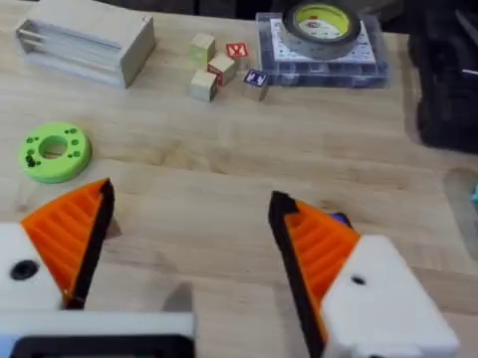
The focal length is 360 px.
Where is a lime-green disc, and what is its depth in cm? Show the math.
Location: (56, 145)
Opposite edges: (19, 152), (91, 152)
Size in the image = 91 - 19 = 72 px
Physical size: about 9.2 cm
Depth = focal length * physical size / size in the image = 360 * 9.2 / 72 = 46.0 cm
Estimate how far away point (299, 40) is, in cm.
52.1
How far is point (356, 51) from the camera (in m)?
0.54
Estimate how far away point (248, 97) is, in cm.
53.9
